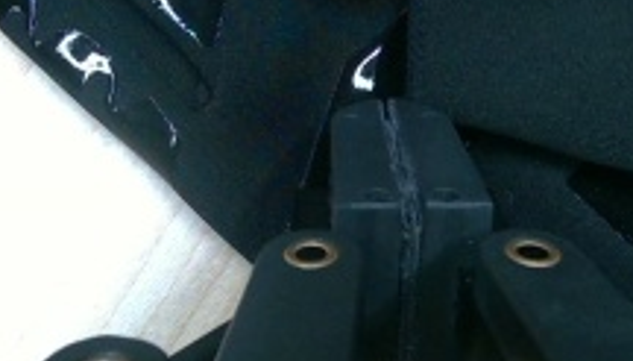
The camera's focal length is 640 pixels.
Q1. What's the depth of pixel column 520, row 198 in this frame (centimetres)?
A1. 10.5cm

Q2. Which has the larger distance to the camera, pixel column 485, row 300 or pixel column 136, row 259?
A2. Pixel column 136, row 259

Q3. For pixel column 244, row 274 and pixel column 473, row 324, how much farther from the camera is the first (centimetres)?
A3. 2.3cm

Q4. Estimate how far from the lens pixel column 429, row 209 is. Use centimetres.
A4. 8.0cm

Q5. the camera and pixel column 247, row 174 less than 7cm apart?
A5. No

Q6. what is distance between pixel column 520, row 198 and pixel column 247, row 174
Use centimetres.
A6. 4.5cm

